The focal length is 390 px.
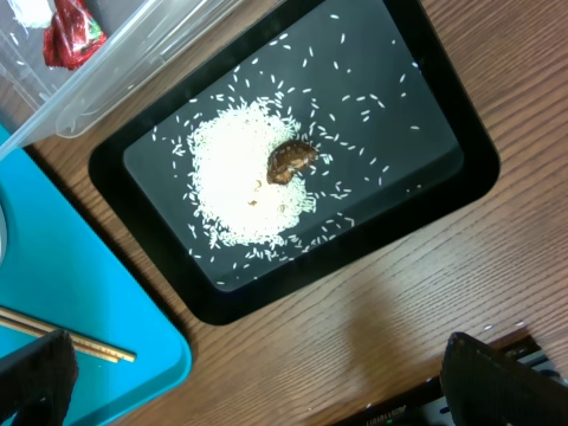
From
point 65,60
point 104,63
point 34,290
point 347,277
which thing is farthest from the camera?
point 34,290

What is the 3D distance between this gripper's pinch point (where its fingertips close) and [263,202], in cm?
24.3

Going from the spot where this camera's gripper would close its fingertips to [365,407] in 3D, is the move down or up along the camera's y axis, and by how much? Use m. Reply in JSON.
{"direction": "down", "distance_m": 0.152}

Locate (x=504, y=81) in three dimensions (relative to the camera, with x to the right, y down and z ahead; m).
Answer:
(0.161, -0.097, 0.291)

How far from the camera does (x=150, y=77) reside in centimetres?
30.5

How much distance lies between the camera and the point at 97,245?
366 millimetres

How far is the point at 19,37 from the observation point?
11.68 inches

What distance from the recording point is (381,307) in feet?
1.193

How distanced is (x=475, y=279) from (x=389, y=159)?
0.440 feet

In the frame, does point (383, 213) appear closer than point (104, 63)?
No

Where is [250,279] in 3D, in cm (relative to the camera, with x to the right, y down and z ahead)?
(-3.3, 6.3, 36.4)

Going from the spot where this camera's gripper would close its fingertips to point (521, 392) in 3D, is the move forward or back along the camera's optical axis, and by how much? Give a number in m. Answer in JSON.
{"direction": "back", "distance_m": 0.024}

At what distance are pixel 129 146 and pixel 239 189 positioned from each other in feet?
0.343

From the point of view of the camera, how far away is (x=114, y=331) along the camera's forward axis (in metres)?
0.400

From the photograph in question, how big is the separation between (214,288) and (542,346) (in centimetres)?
30.5

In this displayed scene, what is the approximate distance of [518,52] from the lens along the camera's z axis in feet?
0.933

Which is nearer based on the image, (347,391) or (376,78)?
(376,78)

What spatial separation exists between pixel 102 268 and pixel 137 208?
3.38 inches

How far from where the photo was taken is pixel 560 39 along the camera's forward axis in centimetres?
28.0

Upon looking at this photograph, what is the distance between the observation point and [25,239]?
1.215 ft

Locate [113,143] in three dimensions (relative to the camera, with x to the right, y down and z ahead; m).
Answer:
(-0.149, -0.060, 0.324)

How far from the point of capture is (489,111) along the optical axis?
0.981 feet

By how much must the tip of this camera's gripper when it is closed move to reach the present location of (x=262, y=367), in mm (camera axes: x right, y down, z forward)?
(-17, 127, 306)

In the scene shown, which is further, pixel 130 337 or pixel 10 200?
pixel 130 337

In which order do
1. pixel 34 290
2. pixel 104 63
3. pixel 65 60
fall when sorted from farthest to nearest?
pixel 34 290 > pixel 65 60 > pixel 104 63

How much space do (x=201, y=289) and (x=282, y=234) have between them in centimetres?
9.5

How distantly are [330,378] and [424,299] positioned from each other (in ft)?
0.416
